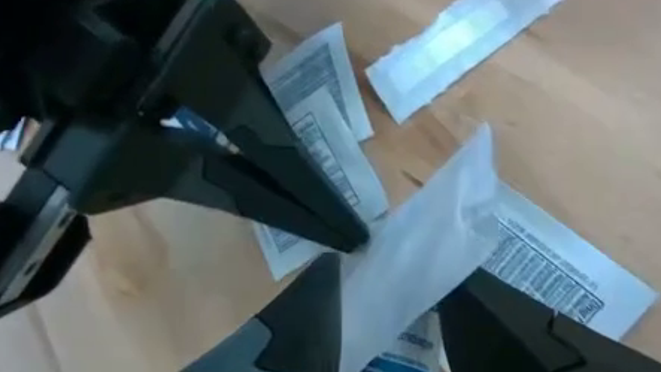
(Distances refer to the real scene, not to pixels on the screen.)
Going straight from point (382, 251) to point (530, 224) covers 43 mm.
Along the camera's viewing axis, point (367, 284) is 147 mm out.
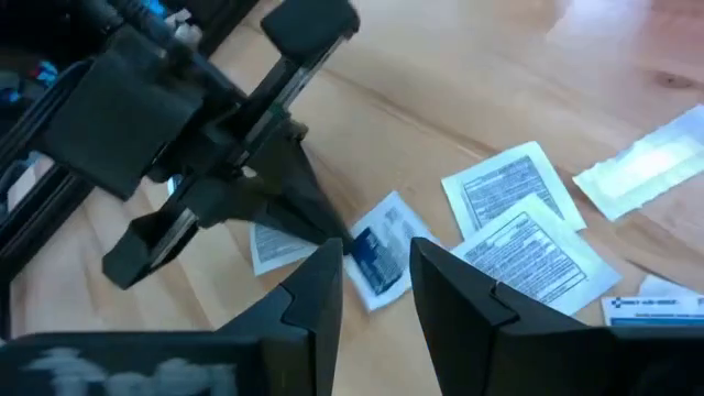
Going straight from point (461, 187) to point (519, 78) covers 72 mm.
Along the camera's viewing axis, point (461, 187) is 188 mm out.
